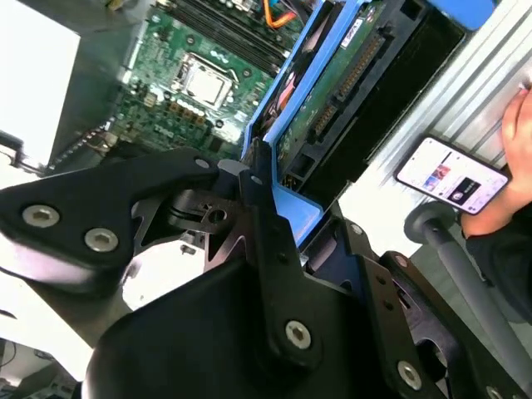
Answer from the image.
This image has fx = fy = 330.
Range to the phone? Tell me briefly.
The depth of the phone is 47.4 centimetres.

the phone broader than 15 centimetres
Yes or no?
no

